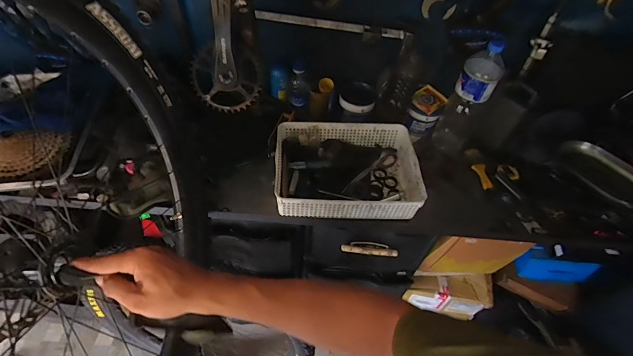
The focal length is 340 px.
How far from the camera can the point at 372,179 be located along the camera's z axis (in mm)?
859

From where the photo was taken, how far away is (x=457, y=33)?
823 mm

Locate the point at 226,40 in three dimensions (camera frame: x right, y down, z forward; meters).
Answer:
(-0.164, -0.250, 0.623)

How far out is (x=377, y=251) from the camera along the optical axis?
0.85m

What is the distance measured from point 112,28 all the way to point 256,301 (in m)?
0.43

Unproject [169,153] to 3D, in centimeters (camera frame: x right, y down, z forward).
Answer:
(-27.5, -4.6, 63.7)

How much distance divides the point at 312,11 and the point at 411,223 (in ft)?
1.80

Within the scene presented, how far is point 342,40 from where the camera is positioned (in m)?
0.85

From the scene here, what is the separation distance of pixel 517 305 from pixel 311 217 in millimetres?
872

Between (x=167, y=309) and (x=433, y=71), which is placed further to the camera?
(x=433, y=71)

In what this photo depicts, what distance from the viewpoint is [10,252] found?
37.8cm

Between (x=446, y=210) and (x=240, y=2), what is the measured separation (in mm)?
634

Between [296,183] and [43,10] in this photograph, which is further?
[296,183]

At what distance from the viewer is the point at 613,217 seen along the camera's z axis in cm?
81.2

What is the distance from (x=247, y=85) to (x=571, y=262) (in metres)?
1.04

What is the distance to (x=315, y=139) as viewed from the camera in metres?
0.89

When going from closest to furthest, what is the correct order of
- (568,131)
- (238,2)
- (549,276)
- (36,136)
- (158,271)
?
(158,271)
(238,2)
(36,136)
(568,131)
(549,276)

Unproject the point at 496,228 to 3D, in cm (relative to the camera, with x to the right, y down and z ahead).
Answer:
(41.3, 11.5, 78.3)

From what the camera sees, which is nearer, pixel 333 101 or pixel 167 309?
pixel 167 309

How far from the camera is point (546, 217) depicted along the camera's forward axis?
2.706ft

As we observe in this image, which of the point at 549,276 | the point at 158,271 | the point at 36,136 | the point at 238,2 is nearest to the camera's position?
the point at 158,271

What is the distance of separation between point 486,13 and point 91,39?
0.83m

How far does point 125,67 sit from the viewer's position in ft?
1.73
